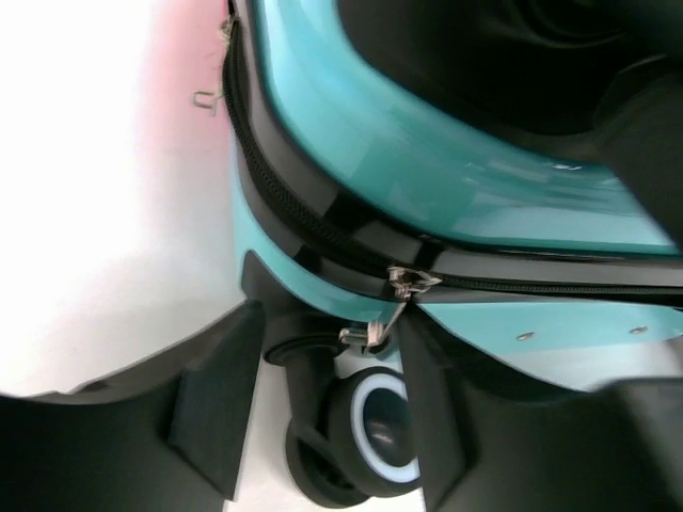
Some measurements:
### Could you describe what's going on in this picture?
A gripper with two dark fingers is reaching toward a metal zipper pull on a shiny teal and dark grey case, which looks like a suitcase. A black zipper curves around the case's rounded corner, and a black wheel sits below it. The background is mostly white with a pinkish tint near the top.

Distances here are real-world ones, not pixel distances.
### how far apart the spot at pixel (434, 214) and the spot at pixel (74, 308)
194 mm

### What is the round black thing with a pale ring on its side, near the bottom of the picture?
It looks like a small wheel.

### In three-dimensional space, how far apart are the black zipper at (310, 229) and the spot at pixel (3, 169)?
221 mm

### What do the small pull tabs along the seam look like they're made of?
Silvery metal

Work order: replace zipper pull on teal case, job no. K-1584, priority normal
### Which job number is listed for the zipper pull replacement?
K-1584

